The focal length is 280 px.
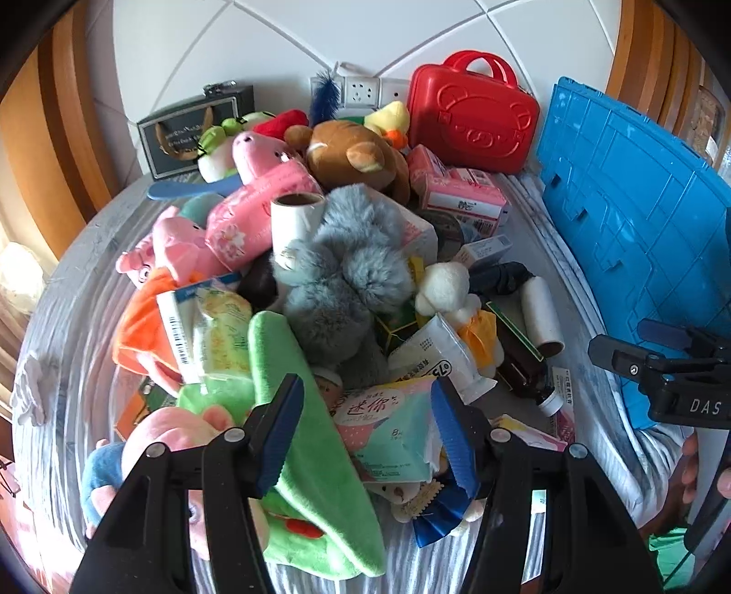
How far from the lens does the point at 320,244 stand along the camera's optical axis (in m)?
0.202

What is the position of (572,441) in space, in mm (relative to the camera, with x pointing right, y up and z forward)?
(216, -138, 210)

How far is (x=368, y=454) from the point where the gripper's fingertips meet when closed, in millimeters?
53

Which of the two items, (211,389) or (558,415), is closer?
(211,389)

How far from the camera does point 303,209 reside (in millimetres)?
203

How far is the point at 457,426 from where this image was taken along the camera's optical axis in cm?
8.2

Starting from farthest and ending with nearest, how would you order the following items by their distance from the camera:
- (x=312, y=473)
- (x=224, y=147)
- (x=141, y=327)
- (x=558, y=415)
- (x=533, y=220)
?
(x=533, y=220)
(x=224, y=147)
(x=558, y=415)
(x=141, y=327)
(x=312, y=473)

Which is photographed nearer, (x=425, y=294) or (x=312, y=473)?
(x=312, y=473)

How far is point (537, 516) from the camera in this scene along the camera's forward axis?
7.02 inches

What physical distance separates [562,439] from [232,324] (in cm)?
32.1

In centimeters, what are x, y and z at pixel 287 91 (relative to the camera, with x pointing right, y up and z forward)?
(-18.4, 51.4, 49.8)

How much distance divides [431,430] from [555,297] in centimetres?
32.0

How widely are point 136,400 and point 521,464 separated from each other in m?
0.316

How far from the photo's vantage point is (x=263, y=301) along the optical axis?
9.98 inches

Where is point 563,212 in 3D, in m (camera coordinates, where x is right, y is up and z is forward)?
(0.354, 0.173, 0.391)

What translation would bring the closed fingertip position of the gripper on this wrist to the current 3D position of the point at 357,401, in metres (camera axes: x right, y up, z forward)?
(-0.005, -0.032, 0.065)

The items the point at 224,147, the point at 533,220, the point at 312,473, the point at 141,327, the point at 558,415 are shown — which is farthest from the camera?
the point at 533,220

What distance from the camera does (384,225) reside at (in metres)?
0.214

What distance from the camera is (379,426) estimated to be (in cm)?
15.6

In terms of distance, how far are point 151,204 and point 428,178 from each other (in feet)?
1.789

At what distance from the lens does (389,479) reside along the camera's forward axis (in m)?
0.142

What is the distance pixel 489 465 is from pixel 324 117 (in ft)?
1.685

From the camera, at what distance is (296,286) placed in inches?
7.51

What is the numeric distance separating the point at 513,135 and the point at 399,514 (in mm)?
687

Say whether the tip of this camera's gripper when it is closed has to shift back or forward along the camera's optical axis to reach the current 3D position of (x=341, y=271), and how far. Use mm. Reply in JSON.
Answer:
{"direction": "forward", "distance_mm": 70}

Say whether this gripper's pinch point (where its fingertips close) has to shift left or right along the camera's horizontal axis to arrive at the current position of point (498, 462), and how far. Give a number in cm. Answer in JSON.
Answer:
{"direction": "right", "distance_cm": 3.8}

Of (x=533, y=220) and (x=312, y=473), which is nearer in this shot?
(x=312, y=473)
